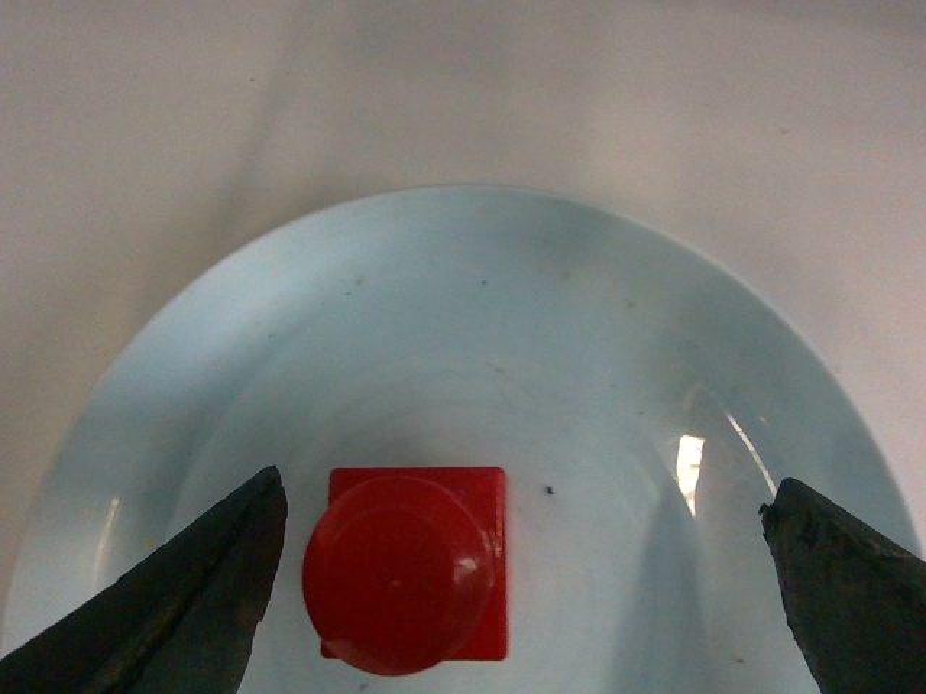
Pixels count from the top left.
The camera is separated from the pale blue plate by 14.0 cm.
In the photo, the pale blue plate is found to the right of the gripper.
